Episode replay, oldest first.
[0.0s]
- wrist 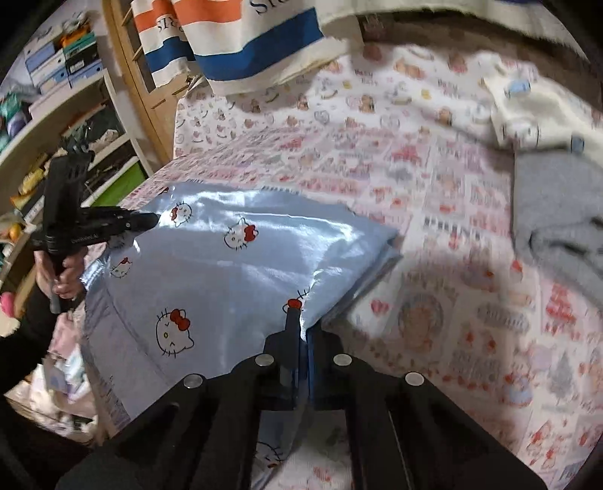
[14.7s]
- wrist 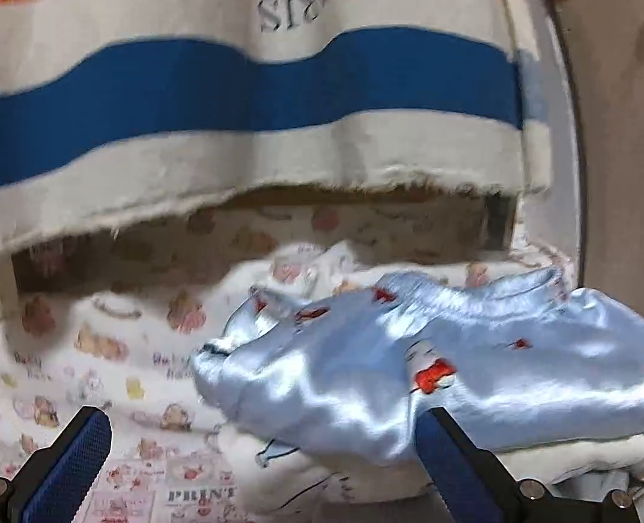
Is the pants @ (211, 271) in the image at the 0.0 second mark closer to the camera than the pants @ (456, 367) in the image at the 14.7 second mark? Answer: no
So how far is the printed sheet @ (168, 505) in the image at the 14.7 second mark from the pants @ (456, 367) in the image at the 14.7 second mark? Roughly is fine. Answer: 22 centimetres
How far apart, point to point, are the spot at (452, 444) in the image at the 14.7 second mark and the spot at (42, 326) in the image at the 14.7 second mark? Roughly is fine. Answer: 30 centimetres
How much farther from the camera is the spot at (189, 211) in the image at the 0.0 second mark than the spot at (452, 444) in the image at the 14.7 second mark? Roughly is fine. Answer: 13 centimetres
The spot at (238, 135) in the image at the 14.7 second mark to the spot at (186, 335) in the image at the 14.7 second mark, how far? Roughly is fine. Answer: 16 centimetres
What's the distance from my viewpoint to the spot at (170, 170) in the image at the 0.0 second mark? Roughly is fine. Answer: 44 centimetres
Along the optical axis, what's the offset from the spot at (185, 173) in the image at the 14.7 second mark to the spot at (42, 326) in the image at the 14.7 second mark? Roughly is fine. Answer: 4 centimetres
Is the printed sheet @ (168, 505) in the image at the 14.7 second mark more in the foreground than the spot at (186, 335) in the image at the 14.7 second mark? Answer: yes
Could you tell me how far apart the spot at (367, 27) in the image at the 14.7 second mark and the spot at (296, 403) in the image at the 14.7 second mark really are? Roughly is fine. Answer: 24 centimetres
